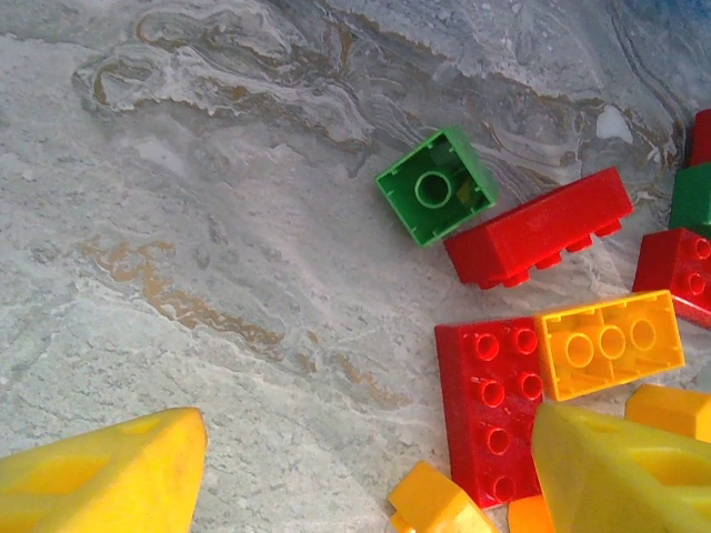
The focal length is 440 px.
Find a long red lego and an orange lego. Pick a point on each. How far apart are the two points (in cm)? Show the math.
Long red lego: pixel (539, 228), depth ≈ 15.2 cm
Orange lego: pixel (611, 345), depth ≈ 17.1 cm
Difference in the image plane ≈ 5.8 cm
Depth difference = 17.1 - 15.2 = 1.9 cm
Distance = √(difference in the image plane² + depth difference²) = √(5.8² + 1.9²) = 6.1 cm
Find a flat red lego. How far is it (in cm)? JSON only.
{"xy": [494, 405], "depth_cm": 14.8}
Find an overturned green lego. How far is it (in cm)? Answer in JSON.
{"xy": [436, 187], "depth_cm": 16.1}
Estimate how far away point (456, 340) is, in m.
0.156
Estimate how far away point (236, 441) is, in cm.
14.7
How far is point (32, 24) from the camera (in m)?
0.144
